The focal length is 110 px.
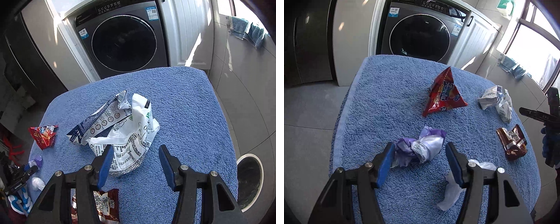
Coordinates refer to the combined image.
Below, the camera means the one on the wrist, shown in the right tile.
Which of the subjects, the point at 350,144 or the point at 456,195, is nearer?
the point at 456,195

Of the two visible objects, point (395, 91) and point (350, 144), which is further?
point (395, 91)

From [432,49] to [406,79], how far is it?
71.1 cm

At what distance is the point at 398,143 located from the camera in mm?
110

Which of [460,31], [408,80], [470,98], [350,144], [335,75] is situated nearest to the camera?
[350,144]

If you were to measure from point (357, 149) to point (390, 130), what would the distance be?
5.3 centimetres

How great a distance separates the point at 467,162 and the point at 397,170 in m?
0.08

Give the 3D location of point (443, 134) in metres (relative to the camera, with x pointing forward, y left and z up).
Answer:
(0.123, -0.028, -0.022)

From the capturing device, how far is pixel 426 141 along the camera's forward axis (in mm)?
113

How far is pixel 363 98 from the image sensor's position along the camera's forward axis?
6.30 inches

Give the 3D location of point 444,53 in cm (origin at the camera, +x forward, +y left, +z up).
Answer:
(78.5, -20.6, 53.6)

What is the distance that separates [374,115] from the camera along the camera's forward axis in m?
0.15

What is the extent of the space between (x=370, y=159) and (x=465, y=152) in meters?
0.14

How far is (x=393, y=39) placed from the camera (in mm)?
619

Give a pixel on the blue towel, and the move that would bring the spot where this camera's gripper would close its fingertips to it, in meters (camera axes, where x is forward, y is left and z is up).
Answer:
[387,103], offset (0.037, 0.054, 0.056)

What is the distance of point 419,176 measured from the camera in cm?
11.5

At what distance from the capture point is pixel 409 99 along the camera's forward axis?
190 mm

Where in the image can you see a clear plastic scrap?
(451, 189)

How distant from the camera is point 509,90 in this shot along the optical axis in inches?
26.04

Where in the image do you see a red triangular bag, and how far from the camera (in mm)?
(444, 96), 182 mm
